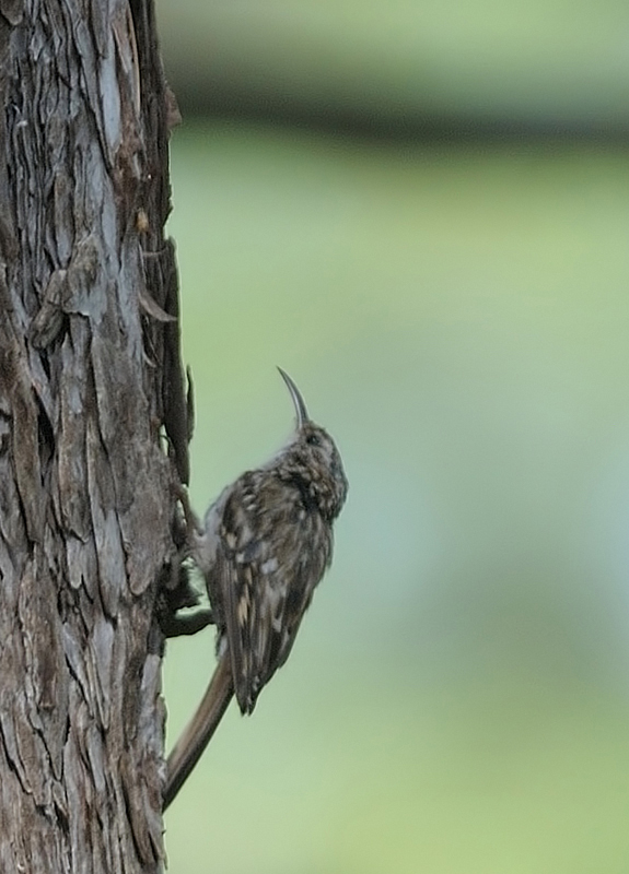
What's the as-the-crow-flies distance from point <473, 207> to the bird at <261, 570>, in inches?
6.2

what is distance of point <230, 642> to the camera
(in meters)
0.348

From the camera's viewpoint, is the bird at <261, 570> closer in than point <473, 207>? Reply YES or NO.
YES

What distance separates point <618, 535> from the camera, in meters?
0.451

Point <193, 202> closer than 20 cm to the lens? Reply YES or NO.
NO

